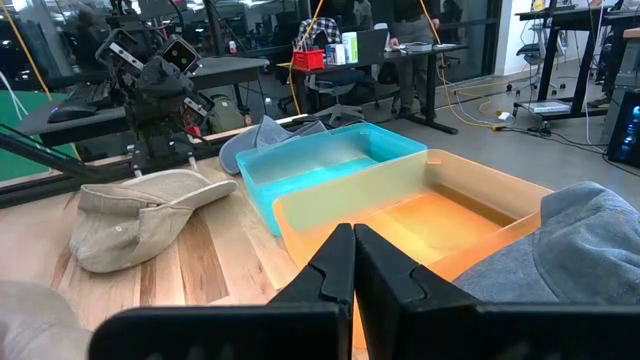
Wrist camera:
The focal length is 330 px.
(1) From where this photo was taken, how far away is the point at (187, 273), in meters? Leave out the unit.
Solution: 0.38
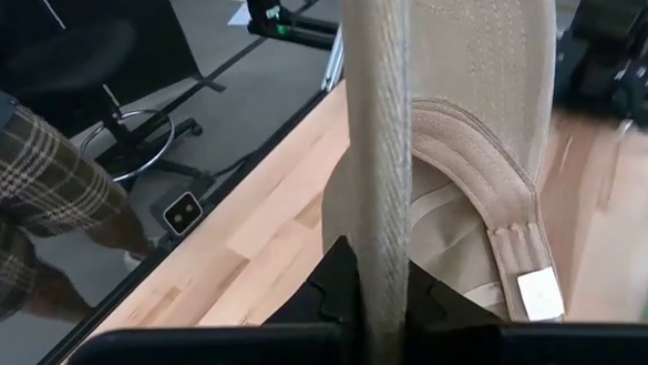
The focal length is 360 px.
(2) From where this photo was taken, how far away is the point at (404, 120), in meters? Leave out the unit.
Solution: 0.07
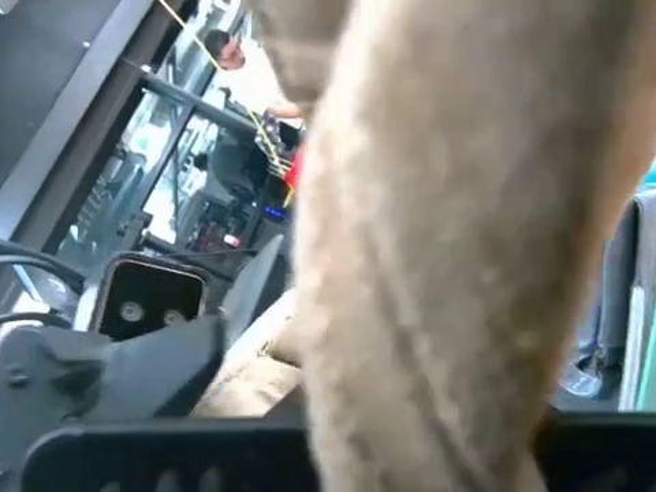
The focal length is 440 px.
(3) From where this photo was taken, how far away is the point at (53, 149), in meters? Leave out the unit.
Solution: 2.81
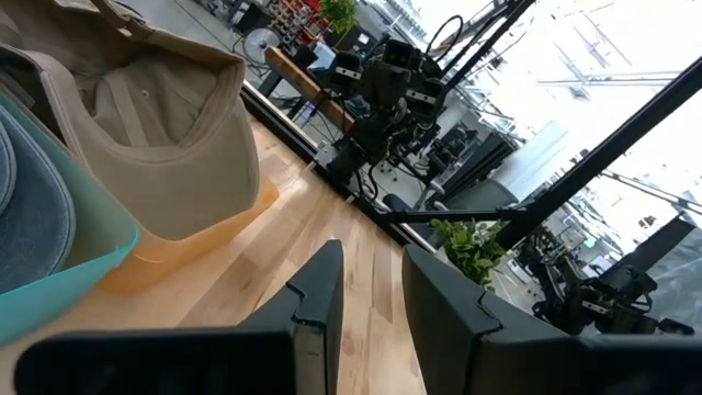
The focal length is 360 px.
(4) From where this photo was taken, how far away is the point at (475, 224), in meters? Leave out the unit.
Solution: 0.79
